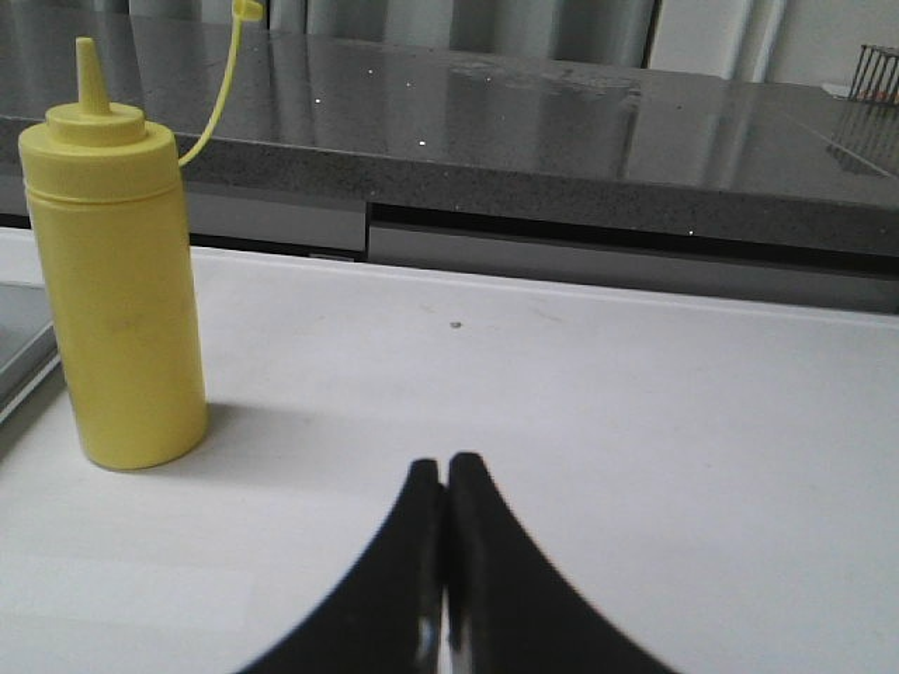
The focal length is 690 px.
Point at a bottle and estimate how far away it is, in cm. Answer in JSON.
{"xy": [104, 190], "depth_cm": 28.2}
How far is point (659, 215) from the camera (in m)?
0.548
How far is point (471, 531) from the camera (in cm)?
8.8
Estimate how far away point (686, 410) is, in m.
0.443
